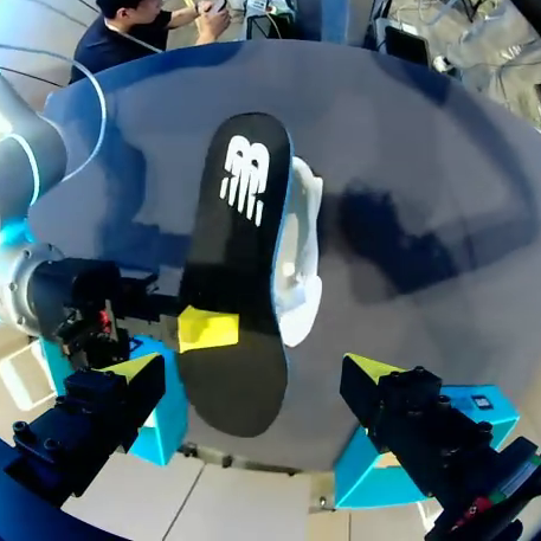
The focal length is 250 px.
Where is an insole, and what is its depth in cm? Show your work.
Pixel: (234, 384)
Edge pixels: (184, 273), (272, 275)
Apparent size = √((272 - 184)² + (275 - 273)²) = 88 px
True size ≈ 6.0 cm
Distance from the camera = focal length · true size / apparent size = 250 · 6.0 / 88 = 17.0 cm
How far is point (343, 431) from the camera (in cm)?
44.8
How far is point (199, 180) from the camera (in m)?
0.427
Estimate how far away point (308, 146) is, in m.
0.377
